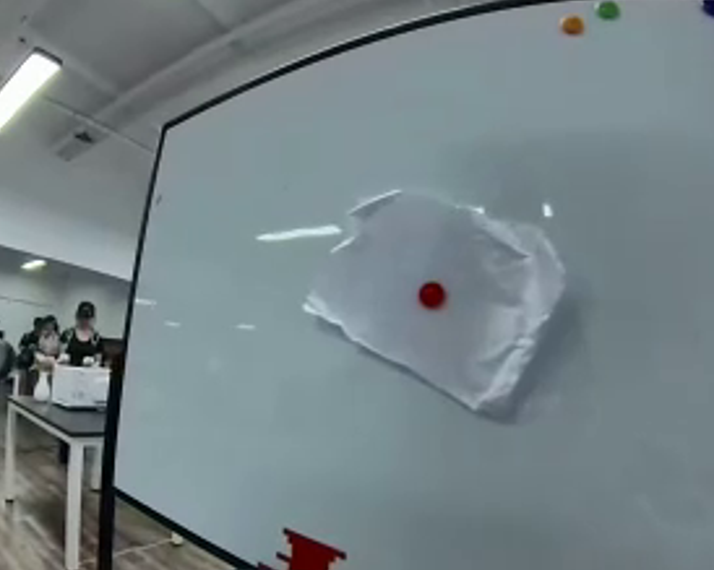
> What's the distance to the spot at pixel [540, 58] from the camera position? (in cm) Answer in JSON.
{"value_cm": 52.0}
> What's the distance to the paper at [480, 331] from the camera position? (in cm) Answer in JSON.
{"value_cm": 44.9}
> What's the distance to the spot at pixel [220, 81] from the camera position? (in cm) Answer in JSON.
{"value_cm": 324.8}
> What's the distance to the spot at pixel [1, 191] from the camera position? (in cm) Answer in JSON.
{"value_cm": 334.1}
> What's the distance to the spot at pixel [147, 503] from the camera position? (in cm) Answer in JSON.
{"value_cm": 63.4}
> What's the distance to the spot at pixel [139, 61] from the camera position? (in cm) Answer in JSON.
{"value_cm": 300.3}
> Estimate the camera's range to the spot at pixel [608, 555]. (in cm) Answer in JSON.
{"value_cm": 32.3}
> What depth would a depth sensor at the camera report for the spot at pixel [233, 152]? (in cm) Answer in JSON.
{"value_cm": 75.9}
